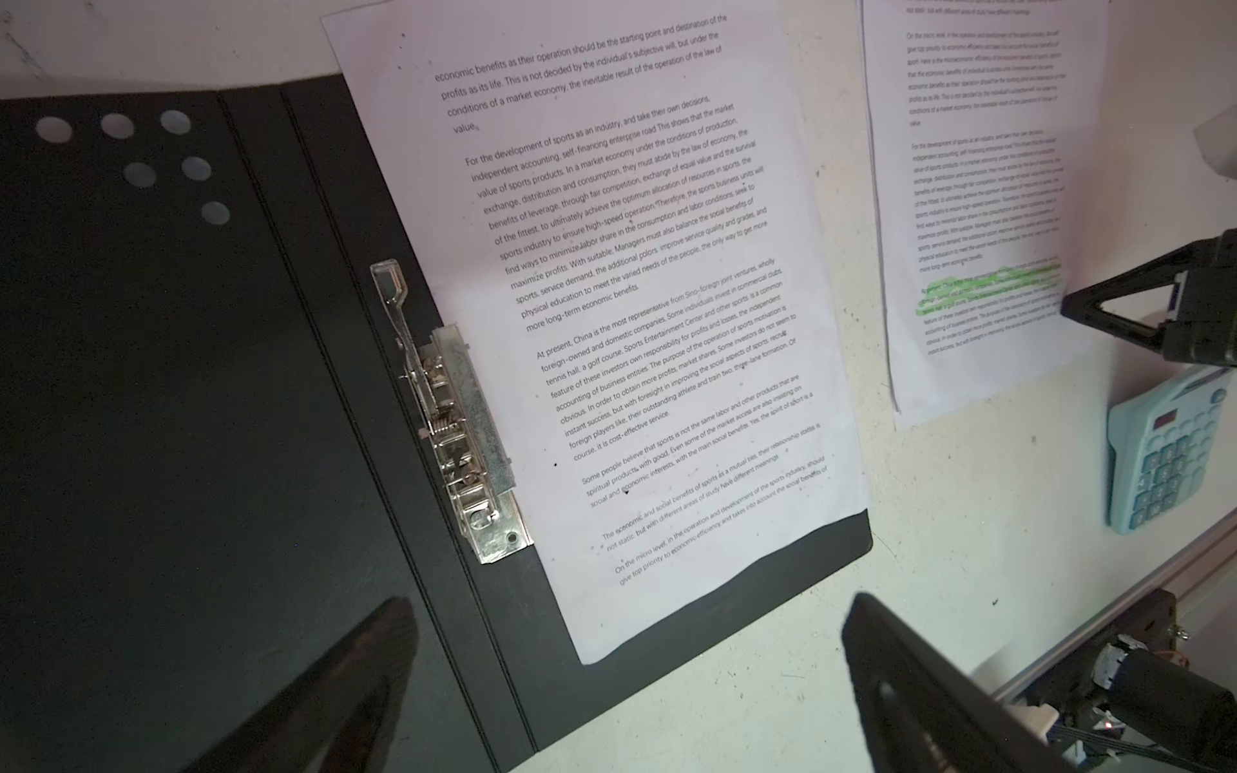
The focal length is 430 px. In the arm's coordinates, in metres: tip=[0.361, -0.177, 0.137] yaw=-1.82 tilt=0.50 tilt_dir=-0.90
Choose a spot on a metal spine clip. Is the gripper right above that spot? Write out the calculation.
Metal spine clip: pixel (448, 436)
Spot straight below the gripper: (536, 472)
Error right in the image ≈ -0.039 m
Error up in the image ≈ 0.020 m
Image right, in the arm's axes = (cos(yaw), sin(yaw)) = (cos(-1.82), sin(-1.82)) = (-0.247, -0.969)
Image up, in the arm's axes = (-sin(yaw), cos(yaw)) = (0.969, -0.247)
Move = error right × image right + error up × image up = -0.039 × (-0.247, -0.969) + 0.020 × (0.969, -0.247) = (0.029, 0.033) m
New position = tip + move = (0.361, -0.177) + (0.029, 0.033) = (0.390, -0.144) m
Length of the move = √(0.029² + 0.033²) = 0.044 m
Lined up (within 0.02 m)? 0.044 ≥ 0.02, so no
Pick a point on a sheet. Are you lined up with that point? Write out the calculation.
Sheet: pixel (586, 138)
Spot straight below the gripper: (536, 472)
Error right in the image ≈ 0.025 m
Error up in the image ≈ 0.150 m
Image right, in the arm's axes = (cos(yaw), sin(yaw)) = (cos(-1.82), sin(-1.82)) = (-0.247, -0.969)
Image up, in the arm's axes = (-sin(yaw), cos(yaw)) = (0.969, -0.247)
Move = error right × image right + error up × image up = 0.025 × (-0.247, -0.969) + 0.150 × (0.969, -0.247) = (0.139, -0.061) m
New position = tip + move = (0.361, -0.177) + (0.139, -0.061) = (0.500, -0.238) m
Length of the move = √(0.139² + (-0.061)²) = 0.152 m
Lined up (within 0.02 m)? 0.152 ≥ 0.02, so no
